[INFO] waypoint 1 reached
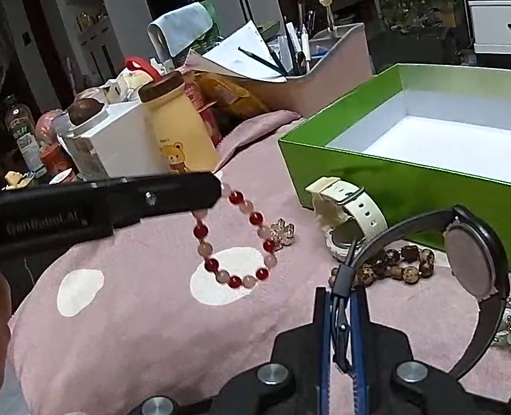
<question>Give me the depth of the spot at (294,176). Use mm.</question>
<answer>349 mm</answer>
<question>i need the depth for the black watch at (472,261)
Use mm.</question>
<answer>122 mm</answer>
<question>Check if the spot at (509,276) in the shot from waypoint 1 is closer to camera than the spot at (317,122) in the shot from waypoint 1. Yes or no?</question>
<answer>yes</answer>
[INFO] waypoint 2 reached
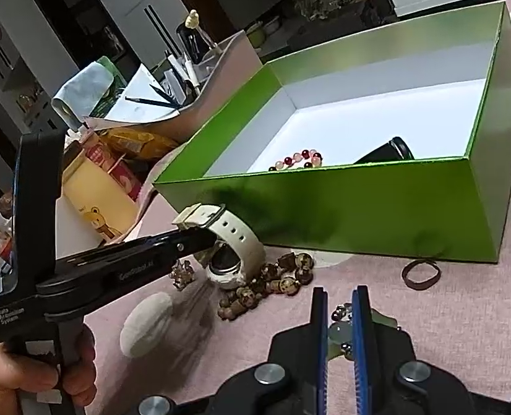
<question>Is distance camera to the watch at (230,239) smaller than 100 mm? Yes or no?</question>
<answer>no</answer>
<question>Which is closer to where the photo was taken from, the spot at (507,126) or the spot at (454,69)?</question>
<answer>the spot at (507,126)</answer>
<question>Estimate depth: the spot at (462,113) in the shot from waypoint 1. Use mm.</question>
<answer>379 mm</answer>
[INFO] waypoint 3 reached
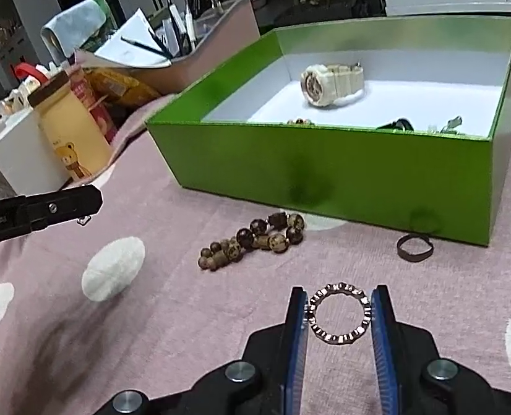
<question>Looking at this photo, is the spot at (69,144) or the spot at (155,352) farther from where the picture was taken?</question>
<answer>the spot at (69,144)</answer>
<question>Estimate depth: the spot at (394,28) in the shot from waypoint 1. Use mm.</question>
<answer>1818 mm</answer>
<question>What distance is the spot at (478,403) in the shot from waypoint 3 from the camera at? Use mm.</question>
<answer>56 mm</answer>
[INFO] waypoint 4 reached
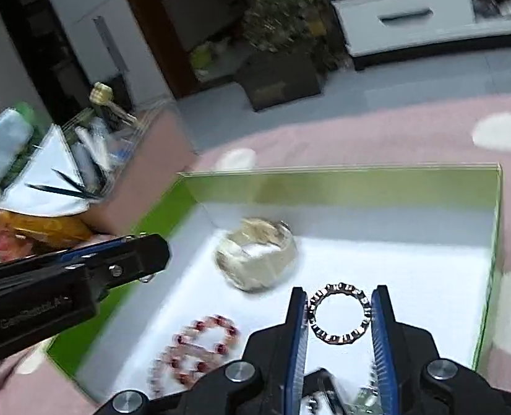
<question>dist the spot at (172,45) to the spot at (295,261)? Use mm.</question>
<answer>2726 mm</answer>
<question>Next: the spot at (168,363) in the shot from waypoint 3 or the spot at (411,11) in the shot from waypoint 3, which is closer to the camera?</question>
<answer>the spot at (168,363) in the shot from waypoint 3</answer>
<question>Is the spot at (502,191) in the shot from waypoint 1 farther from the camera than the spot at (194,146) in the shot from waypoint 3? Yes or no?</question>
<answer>no</answer>
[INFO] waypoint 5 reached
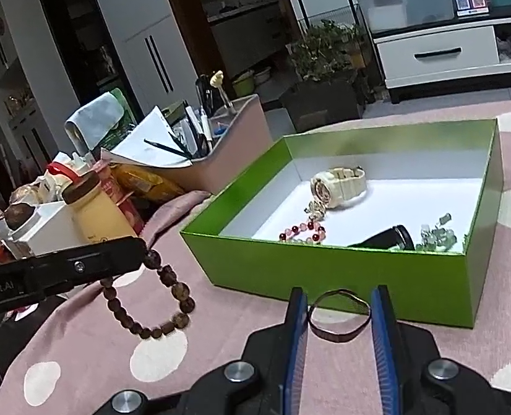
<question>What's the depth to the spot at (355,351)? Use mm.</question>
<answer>265 mm</answer>
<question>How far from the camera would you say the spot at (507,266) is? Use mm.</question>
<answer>256 mm</answer>
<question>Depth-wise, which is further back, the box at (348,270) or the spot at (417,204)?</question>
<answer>the spot at (417,204)</answer>
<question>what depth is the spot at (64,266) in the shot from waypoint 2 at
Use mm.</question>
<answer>203 mm</answer>
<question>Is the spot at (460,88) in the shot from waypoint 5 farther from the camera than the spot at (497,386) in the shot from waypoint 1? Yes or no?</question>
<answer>yes</answer>
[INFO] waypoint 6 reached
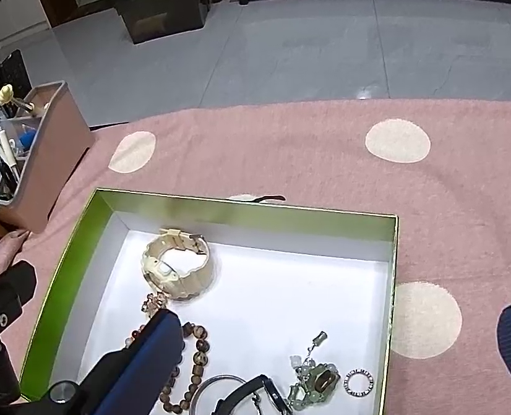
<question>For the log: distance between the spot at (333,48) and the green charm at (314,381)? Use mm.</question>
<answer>1275 mm</answer>
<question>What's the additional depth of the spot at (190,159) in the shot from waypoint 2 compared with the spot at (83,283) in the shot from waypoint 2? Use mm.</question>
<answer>181 mm</answer>
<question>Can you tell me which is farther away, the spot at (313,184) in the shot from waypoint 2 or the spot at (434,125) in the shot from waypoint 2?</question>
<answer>the spot at (434,125) in the shot from waypoint 2</answer>
